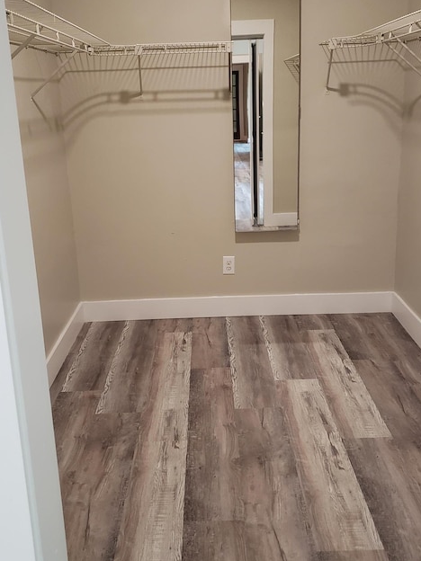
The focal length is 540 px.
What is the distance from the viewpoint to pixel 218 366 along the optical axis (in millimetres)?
2848

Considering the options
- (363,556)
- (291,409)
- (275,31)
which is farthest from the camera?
(275,31)

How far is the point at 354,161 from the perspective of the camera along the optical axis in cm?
317

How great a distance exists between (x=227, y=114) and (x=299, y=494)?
207 centimetres

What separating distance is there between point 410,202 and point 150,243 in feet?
5.03

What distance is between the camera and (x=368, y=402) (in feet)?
8.14

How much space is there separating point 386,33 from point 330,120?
53cm

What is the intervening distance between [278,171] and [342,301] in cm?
93

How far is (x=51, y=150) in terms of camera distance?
2.85m

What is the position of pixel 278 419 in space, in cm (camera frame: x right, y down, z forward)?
(29, 60, 238)

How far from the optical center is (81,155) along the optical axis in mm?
3138

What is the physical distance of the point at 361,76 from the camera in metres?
3.04

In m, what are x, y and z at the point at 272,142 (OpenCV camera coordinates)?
(0.36, -0.80, 3.11)

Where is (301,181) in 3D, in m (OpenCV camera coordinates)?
(0.54, -0.59, 3.20)

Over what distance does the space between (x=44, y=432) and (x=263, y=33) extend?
8.52 feet

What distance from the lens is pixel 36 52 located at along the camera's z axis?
8.39 ft

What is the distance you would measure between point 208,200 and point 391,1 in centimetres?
150

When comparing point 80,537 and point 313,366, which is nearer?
point 80,537

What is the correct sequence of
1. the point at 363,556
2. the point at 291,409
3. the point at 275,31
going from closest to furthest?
1. the point at 363,556
2. the point at 291,409
3. the point at 275,31

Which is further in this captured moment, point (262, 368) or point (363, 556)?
point (262, 368)

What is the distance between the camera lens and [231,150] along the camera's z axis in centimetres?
314

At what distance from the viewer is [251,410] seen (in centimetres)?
245

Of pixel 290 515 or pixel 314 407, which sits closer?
pixel 290 515
